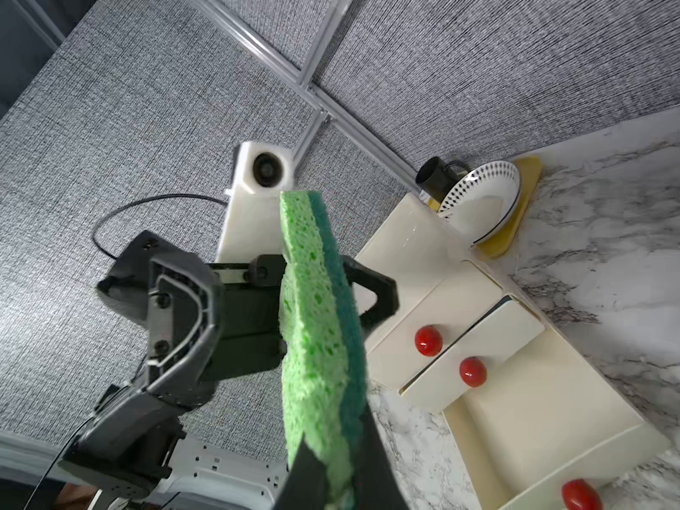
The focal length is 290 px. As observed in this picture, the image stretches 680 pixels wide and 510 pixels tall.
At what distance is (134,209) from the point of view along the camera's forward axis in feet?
2.283

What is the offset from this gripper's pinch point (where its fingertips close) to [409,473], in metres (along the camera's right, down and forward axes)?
(0.116, 0.293, 0.392)

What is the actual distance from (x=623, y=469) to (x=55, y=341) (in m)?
0.990

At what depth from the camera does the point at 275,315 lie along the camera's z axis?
18.8cm

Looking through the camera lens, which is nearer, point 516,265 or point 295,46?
point 516,265

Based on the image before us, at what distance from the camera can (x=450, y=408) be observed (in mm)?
429

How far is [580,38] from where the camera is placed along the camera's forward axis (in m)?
0.392

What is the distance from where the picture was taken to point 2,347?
618mm

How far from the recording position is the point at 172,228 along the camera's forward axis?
0.725 m

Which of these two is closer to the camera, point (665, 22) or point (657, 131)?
point (665, 22)

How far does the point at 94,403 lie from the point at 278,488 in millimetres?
510

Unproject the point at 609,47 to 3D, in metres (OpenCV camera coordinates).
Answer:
(0.368, -0.264, 0.381)

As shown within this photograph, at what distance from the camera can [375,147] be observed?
0.880 meters

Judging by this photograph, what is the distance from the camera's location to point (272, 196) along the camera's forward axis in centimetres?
18.2

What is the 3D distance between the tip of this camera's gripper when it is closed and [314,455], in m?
0.030

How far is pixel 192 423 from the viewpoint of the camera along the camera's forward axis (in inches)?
29.28

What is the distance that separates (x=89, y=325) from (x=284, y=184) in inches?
29.87

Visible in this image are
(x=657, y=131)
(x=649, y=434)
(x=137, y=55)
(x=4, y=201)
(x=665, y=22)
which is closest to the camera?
(x=649, y=434)

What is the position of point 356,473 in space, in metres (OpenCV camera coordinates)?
(0.004, 0.046, 0.065)

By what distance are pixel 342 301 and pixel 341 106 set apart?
2.856 ft

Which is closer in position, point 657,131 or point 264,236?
point 264,236

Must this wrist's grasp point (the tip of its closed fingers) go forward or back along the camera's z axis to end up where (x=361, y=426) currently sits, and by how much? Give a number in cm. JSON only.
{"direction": "back", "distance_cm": 2.2}

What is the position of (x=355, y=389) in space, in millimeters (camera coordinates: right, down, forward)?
(4, 33, 78)

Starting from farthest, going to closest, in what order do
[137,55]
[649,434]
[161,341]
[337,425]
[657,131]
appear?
1. [137,55]
2. [657,131]
3. [649,434]
4. [161,341]
5. [337,425]

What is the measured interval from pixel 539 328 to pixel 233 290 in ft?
1.123

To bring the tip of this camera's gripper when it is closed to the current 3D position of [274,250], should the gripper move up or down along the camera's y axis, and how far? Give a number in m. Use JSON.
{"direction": "up", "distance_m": 0.051}

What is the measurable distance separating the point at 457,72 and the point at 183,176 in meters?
0.673
